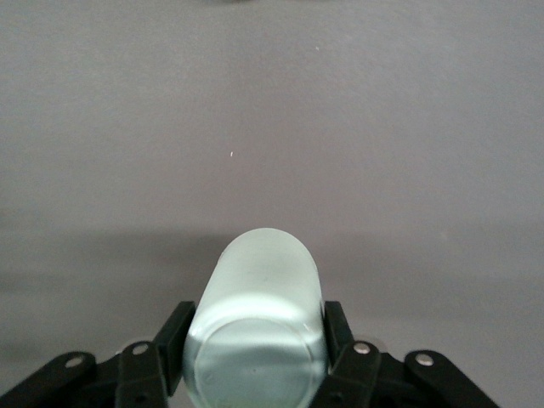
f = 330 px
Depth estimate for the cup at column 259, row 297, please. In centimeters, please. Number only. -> 12.9
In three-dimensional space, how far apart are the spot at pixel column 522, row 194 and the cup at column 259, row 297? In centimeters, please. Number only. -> 30.5
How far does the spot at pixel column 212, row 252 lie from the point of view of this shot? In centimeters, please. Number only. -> 32.4
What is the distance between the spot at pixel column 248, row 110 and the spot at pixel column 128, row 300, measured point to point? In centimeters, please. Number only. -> 22.5
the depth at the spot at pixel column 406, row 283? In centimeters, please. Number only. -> 32.7
